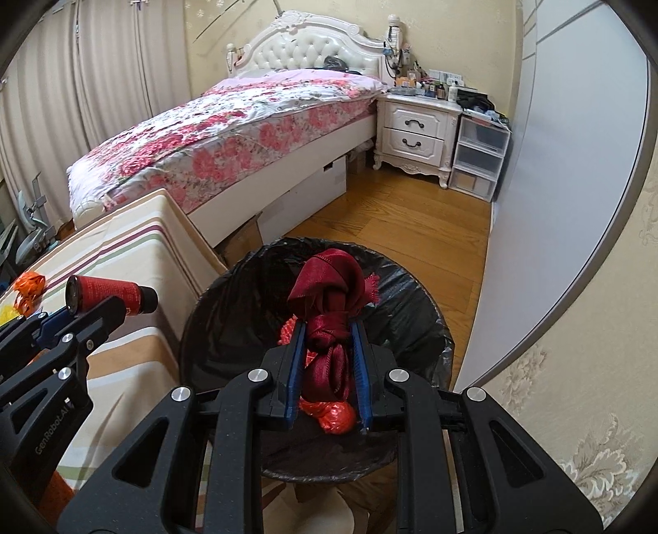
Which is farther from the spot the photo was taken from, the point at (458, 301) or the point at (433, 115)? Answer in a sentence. That's the point at (433, 115).
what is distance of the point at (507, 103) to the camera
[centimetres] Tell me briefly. Estimated at 117.6 cm.
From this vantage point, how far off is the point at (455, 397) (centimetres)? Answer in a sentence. I'd say 6.8 cm.
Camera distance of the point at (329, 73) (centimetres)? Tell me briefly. Roughly 129.8 cm from the viewpoint.
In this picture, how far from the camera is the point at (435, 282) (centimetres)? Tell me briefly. 98.5 cm from the camera.
